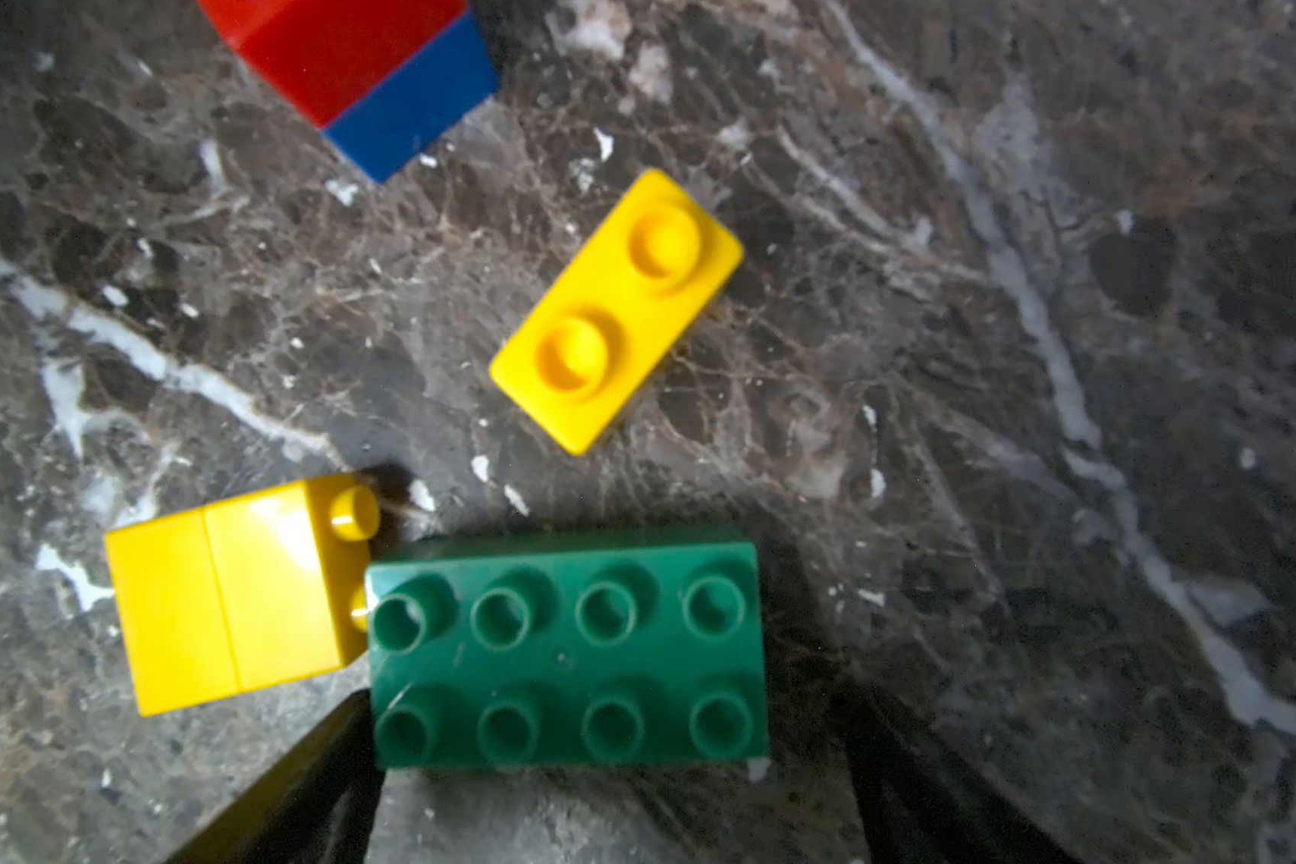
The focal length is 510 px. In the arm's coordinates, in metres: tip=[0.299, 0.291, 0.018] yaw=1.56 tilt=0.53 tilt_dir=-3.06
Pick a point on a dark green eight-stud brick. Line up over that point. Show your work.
Dark green eight-stud brick: at (569, 647)
Where the gripper would land: (610, 713)
Offset right in the image ≈ -0.006 m
Offset up in the image ≈ 0.016 m
Image right, in the arm's axes = (cos(yaw), sin(yaw)) = (cos(1.56), sin(1.56)) = (0.011, 1.000)
Image up, in the arm's axes = (-sin(yaw), cos(yaw)) = (-1.000, 0.011)
Move = offset right · image right + offset up · image up = -0.006 · (0.011, 1.000) + 0.016 · (-1.000, 0.011) = (-0.016, -0.006) m
New position = tip + move = (0.299, 0.291) + (-0.016, -0.006) = (0.283, 0.285) m
Length of the move = √((-0.016)² + (-0.006)²) = 0.017 m
Lined up before the move (within 0.02 m)? 0.017 < 0.02, so yes
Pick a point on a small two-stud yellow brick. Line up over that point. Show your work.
Small two-stud yellow brick: at (615, 313)
Where the gripper would land: (610, 713)
Offset right in the image ≈ 0.001 m
Offset up in the image ≈ 0.060 m
Image right, in the arm's axes = (cos(yaw), sin(yaw)) = (cos(1.56), sin(1.56)) = (0.011, 1.000)
Image up, in the arm's axes = (-sin(yaw), cos(yaw)) = (-1.000, 0.011)
Move = offset right · image right + offset up · image up = 0.001 · (0.011, 1.000) + 0.060 · (-1.000, 0.011) = (-0.060, 0.002) m
New position = tip + move = (0.299, 0.291) + (-0.060, 0.002) = (0.239, 0.293) m
Length of the move = √((-0.060)² + 0.002²) = 0.060 m
Lined up before the move (within 0.02 m)? 0.060 ≥ 0.02, so no
